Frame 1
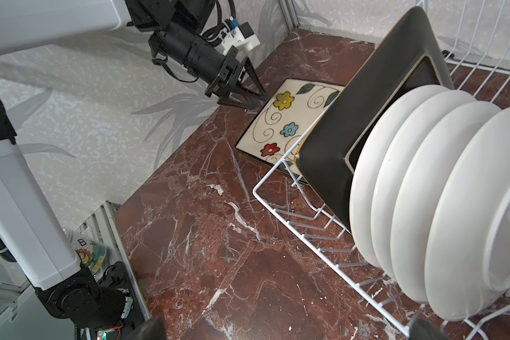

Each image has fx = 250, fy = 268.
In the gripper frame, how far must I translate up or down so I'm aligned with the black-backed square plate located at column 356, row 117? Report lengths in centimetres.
4.0 cm up in the wrist view.
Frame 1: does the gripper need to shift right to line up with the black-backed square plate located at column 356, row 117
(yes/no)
Yes
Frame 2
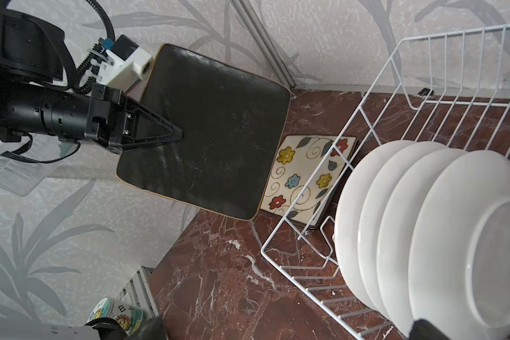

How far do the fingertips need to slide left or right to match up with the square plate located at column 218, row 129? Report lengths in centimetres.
It's 9.1 cm left.
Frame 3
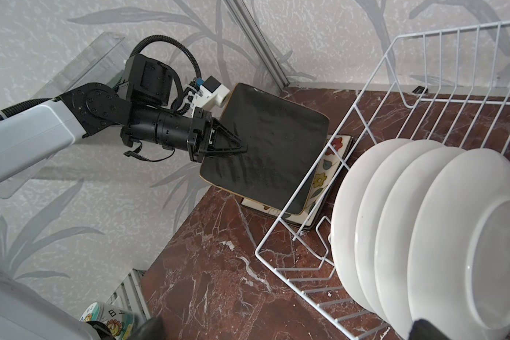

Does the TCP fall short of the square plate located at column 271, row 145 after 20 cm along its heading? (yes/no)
Yes
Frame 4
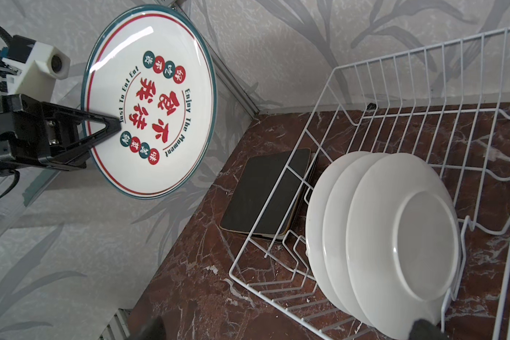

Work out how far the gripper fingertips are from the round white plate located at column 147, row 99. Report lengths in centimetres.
That's about 30.1 cm.
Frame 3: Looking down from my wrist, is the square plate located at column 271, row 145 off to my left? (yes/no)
Yes
